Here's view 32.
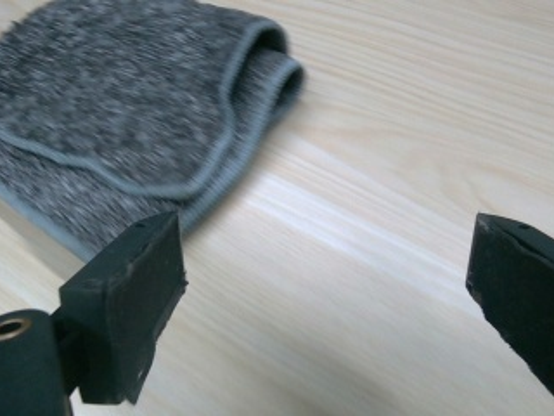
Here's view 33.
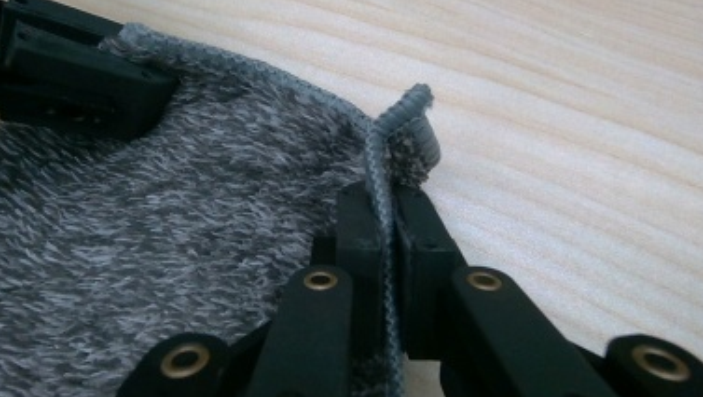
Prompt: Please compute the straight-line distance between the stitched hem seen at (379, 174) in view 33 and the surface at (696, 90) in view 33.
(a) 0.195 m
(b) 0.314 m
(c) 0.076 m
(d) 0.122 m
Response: (d) 0.122 m

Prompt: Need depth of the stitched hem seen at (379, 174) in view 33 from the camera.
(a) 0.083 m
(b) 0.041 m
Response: (a) 0.083 m

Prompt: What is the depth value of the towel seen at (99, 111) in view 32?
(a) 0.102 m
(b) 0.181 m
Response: (b) 0.181 m

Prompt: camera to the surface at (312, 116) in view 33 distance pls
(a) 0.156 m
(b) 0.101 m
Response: (b) 0.101 m

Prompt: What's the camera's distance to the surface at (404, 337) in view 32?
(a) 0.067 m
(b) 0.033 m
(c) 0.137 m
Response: (c) 0.137 m

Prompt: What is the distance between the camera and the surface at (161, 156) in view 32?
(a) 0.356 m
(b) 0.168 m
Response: (b) 0.168 m

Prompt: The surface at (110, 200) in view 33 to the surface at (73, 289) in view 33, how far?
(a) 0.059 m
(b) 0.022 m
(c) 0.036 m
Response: (b) 0.022 m

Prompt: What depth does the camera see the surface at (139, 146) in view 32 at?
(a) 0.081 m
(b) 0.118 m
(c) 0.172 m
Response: (c) 0.172 m

